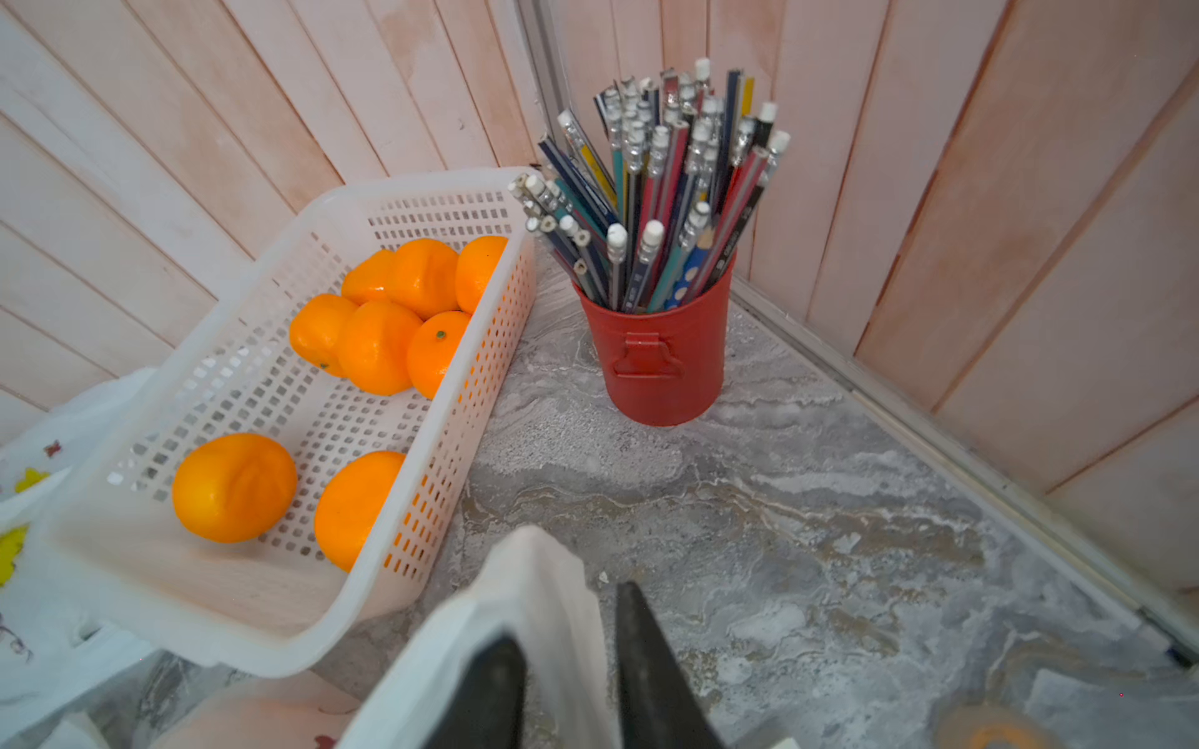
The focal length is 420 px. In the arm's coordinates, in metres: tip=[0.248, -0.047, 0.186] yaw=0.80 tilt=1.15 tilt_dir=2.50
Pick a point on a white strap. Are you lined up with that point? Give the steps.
White strap: at (531, 585)
Going straight down, the gripper lands at: (667, 676)
Offset right in the picture ≈ -0.010 m
Offset up in the picture ≈ 0.004 m
Picture right, in the arm's axes = (cos(yaw), sin(yaw)) = (cos(0.80), sin(0.80)) = (0.697, 0.717)
Picture up, in the arm's axes = (-sin(yaw), cos(yaw)) = (-0.717, 0.697)
Move = offset right * picture right + offset up * picture up = -0.010 * (0.697, 0.717) + 0.004 * (-0.717, 0.697) = (-0.010, -0.004) m
New position = tip + move = (0.248, -0.047) + (-0.010, -0.004) = (0.238, -0.051) m
Distance to move = sqrt((-0.010)^2 + (-0.004)^2) = 0.011 m
Lined up (within 0.02 m)? 0.011 < 0.02, so yes
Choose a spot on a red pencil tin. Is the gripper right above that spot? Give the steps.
Red pencil tin: at (662, 362)
Going straight down, the gripper lands at: (667, 676)
Offset right in the picture ≈ 0.023 m
Offset up in the picture ≈ 0.138 m
Picture right, in the arm's axes = (cos(yaw), sin(yaw)) = (cos(0.80), sin(0.80)) = (0.697, 0.717)
Picture up, in the arm's axes = (-sin(yaw), cos(yaw)) = (-0.717, 0.697)
Move = offset right * picture right + offset up * picture up = 0.023 * (0.697, 0.717) + 0.138 * (-0.717, 0.697) = (-0.083, 0.113) m
New position = tip + move = (0.248, -0.047) + (-0.083, 0.113) = (0.165, 0.066) m
Distance to move = sqrt((-0.083)^2 + 0.113^2) = 0.140 m
Lined up (within 0.02 m)? 0.140 >= 0.02, so no
